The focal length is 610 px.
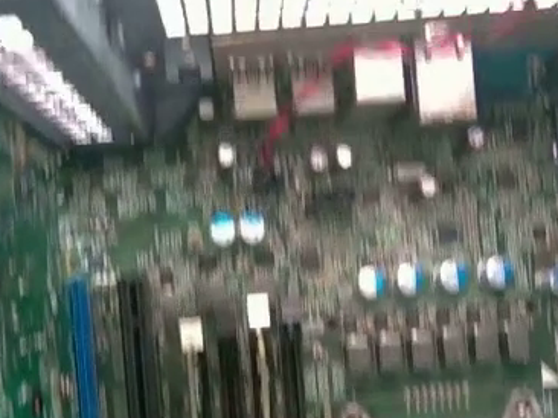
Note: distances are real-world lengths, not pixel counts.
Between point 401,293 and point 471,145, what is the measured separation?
0.05m

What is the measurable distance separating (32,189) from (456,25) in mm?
125

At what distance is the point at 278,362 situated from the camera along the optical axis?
0.19 m

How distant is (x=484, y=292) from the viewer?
20.1cm

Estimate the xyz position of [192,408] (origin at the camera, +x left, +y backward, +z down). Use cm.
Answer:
(2.8, -18.9, 6.4)

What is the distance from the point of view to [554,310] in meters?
0.20

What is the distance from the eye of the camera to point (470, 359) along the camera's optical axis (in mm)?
198

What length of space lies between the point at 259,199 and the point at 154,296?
0.05 metres

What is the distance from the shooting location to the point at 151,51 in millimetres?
174

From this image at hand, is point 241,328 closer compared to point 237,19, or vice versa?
point 237,19

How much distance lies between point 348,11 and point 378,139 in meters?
0.05

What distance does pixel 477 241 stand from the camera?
20.4cm

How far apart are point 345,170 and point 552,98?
7.4 cm

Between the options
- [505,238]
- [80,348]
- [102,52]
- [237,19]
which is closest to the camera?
[102,52]

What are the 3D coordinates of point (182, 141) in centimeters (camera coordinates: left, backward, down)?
(3.2, -20.2, -2.2)

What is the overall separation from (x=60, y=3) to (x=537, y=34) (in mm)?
143

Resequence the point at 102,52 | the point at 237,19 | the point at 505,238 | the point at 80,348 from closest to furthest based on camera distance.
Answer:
the point at 102,52
the point at 237,19
the point at 80,348
the point at 505,238

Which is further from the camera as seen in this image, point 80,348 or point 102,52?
point 80,348

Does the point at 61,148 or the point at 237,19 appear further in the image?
the point at 61,148

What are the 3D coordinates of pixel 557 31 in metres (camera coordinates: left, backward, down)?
(-0.082, -0.188, -0.052)

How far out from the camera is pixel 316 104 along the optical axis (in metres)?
0.19

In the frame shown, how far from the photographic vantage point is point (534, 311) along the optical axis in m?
0.20

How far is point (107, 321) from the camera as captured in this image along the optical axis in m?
0.19
